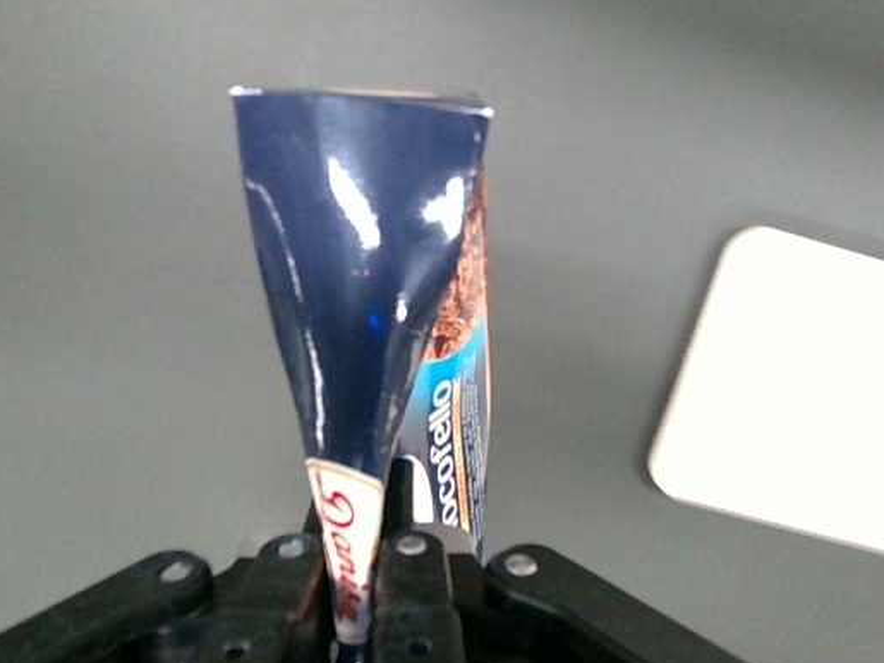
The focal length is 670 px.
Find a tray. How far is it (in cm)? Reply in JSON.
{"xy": [817, 399], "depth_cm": 53.2}
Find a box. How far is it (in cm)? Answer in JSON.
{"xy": [373, 315], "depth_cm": 11.2}
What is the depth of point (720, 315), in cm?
52.2
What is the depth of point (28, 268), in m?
0.493
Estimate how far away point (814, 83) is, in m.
0.475
